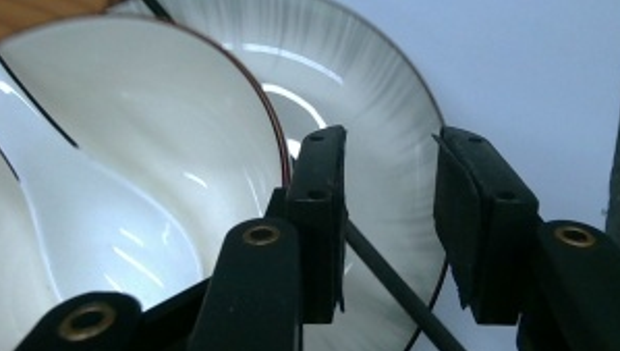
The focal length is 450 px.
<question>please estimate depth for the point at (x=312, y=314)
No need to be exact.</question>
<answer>The camera is 8cm from the point at (x=312, y=314).</answer>
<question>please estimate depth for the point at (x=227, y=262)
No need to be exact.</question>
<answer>The camera is 7cm from the point at (x=227, y=262).</answer>
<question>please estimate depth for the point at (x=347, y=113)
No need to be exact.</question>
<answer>The camera is 18cm from the point at (x=347, y=113).</answer>
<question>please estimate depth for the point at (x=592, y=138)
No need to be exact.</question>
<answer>The camera is 18cm from the point at (x=592, y=138).</answer>
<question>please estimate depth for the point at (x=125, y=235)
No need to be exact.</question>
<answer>The camera is 15cm from the point at (x=125, y=235).</answer>
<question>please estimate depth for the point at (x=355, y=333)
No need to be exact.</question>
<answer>The camera is 15cm from the point at (x=355, y=333).</answer>
